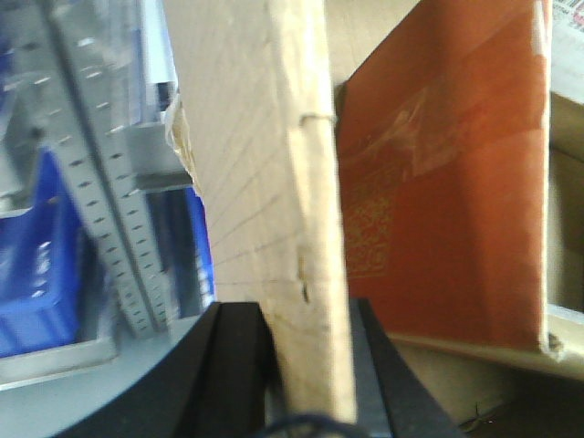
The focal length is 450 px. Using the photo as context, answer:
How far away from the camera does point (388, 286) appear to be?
213 millimetres

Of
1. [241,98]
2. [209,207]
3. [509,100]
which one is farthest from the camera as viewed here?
[209,207]

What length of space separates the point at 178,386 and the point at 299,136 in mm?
45

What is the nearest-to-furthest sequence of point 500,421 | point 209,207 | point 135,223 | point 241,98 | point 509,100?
point 241,98, point 509,100, point 209,207, point 500,421, point 135,223

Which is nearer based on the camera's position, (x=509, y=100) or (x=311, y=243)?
(x=311, y=243)

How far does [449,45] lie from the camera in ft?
0.574

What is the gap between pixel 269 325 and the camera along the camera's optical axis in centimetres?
9.4

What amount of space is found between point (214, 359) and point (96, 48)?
0.479 meters

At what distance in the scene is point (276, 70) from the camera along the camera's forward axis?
0.077 m

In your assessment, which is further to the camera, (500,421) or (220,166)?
(500,421)

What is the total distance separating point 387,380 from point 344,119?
0.742ft

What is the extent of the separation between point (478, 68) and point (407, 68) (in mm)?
55

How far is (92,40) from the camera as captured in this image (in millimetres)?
480

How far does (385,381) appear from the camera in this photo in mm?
74

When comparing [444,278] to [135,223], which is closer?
[444,278]

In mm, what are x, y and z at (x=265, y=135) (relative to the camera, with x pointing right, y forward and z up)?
(-3, 86, 12)

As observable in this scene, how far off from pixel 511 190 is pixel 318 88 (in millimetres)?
90

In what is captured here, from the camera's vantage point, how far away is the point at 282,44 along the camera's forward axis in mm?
74

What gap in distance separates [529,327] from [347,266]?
0.136 m

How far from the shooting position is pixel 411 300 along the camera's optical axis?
191 millimetres

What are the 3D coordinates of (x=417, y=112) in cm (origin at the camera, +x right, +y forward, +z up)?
(6.0, 19.7, 3.8)

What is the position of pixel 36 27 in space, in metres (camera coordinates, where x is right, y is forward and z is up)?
(-0.249, 0.462, 0.176)

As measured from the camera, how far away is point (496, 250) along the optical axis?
0.141 meters
